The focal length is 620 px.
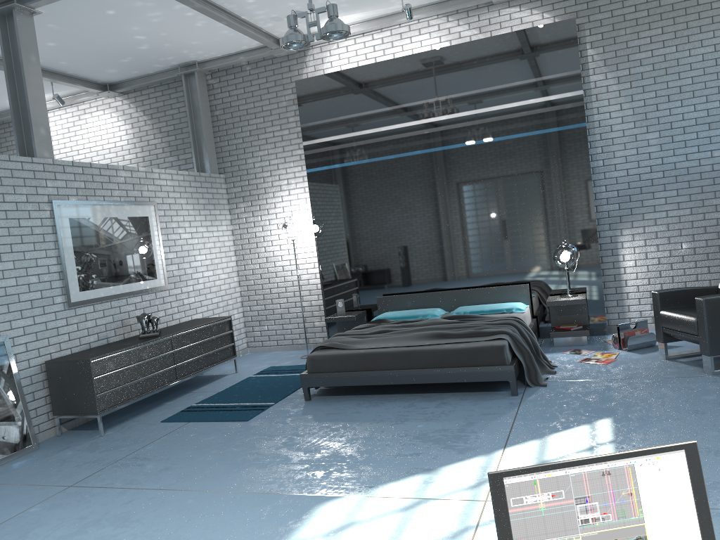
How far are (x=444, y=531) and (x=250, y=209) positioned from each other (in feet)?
20.4

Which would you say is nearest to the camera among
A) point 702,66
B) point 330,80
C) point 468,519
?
point 468,519

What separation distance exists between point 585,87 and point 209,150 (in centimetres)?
477

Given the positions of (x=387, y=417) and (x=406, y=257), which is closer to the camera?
(x=387, y=417)

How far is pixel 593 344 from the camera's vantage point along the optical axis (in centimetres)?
660

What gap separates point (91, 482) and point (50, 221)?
8.67ft

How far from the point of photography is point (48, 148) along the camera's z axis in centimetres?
585

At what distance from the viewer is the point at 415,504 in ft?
10.8

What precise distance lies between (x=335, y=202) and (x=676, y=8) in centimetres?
432

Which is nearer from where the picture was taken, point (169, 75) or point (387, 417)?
point (387, 417)

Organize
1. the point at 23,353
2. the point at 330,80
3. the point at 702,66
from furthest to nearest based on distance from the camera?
the point at 330,80, the point at 702,66, the point at 23,353

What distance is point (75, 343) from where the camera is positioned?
5.89 meters

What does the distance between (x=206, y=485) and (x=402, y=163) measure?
4.75 meters

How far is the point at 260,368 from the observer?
7.53m

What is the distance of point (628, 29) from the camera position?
22.1ft

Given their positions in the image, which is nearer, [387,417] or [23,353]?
[387,417]

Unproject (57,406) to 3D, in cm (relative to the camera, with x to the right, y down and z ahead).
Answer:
(-266, 120, 548)

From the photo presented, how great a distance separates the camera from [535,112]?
6.99 m

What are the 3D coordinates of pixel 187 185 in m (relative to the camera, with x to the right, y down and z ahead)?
(-2.15, -1.05, 7.78)

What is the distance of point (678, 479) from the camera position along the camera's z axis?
3.60 ft

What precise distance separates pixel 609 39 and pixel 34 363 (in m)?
6.62

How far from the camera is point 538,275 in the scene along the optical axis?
7145 mm

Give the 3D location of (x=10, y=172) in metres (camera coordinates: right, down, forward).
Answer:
(-3.03, -0.84, 5.41)
